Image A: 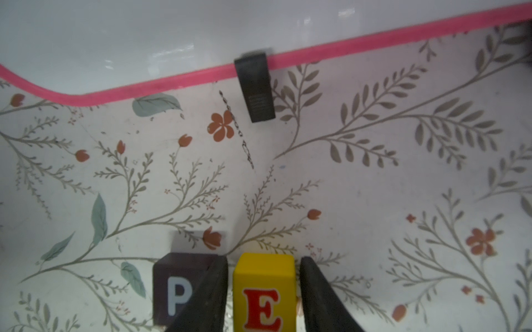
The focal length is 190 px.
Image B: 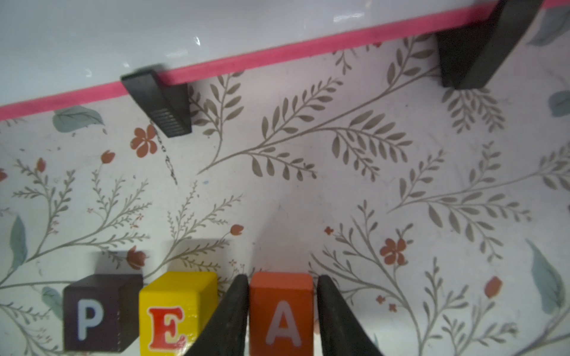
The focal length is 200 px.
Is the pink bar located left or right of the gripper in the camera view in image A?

Left

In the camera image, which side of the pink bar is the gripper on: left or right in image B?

Left

